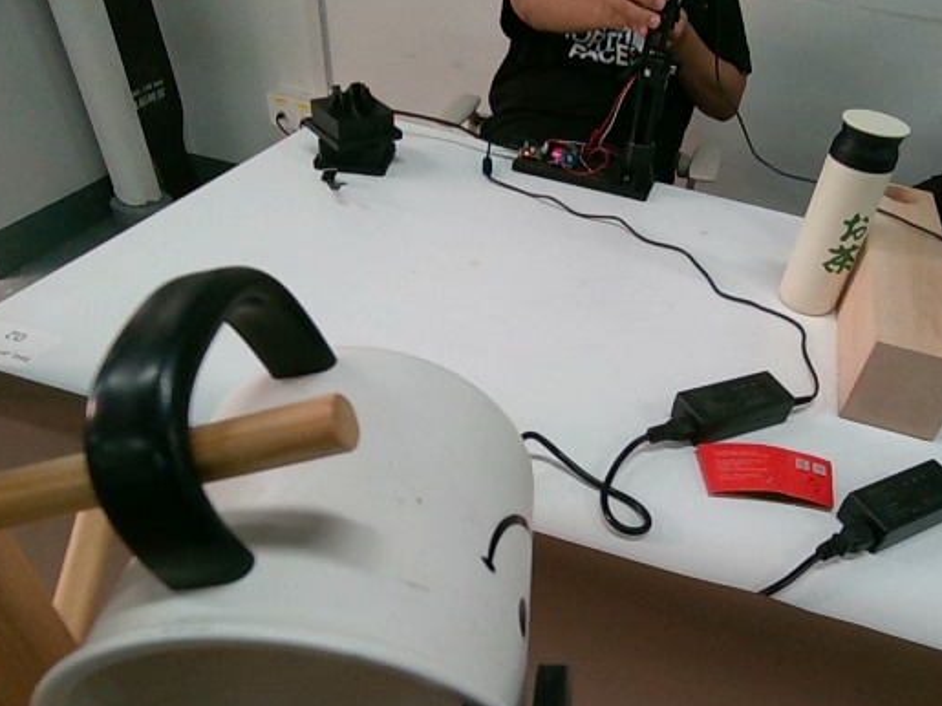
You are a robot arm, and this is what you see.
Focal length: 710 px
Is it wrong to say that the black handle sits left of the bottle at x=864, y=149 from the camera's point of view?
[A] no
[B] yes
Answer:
[A] no
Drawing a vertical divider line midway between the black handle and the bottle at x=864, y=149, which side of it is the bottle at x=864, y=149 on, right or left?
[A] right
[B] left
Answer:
[A] right
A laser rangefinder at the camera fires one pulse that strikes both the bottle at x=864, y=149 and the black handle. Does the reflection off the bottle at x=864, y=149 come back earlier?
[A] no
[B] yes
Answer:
[A] no
